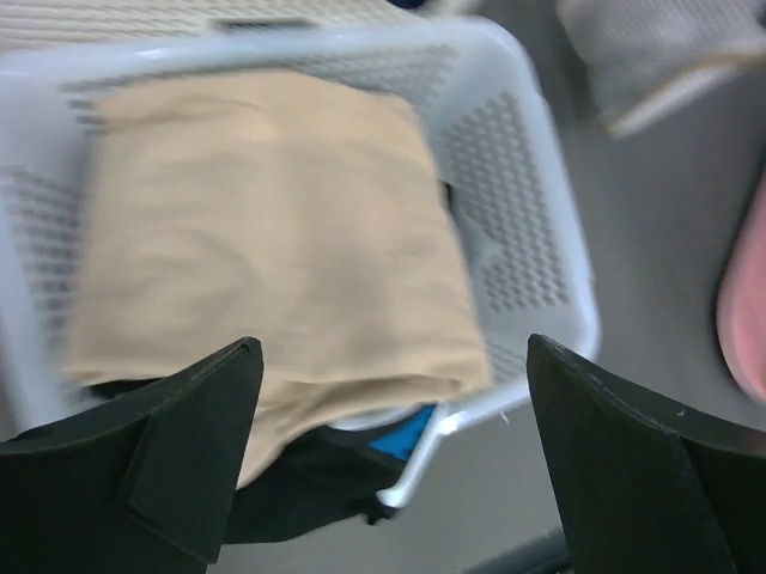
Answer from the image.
To find the tan cloth @ (267, 208) in a copy of this photo rotated 180 degrees, should you look on the right or left?
Right
On which side should I place a label so it stays clear of the tan cloth @ (267, 208), right or left?
Right
